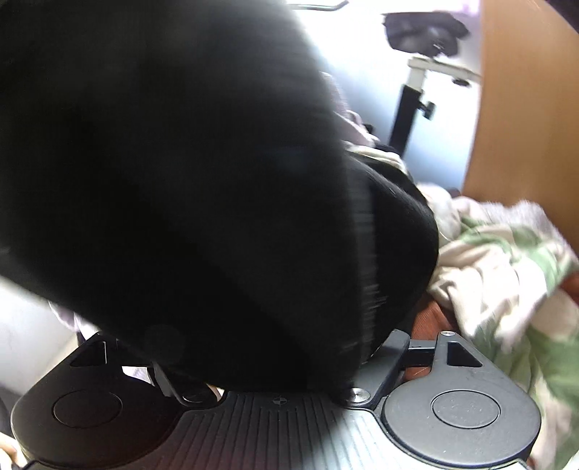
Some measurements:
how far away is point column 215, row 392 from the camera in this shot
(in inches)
About 2.3 inches.
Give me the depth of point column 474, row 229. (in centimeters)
About 24.8 centimeters.
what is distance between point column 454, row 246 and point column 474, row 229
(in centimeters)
About 5.1 centimeters.
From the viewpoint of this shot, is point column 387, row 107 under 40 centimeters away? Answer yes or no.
No.
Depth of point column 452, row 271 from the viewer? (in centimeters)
About 21.2 centimeters.
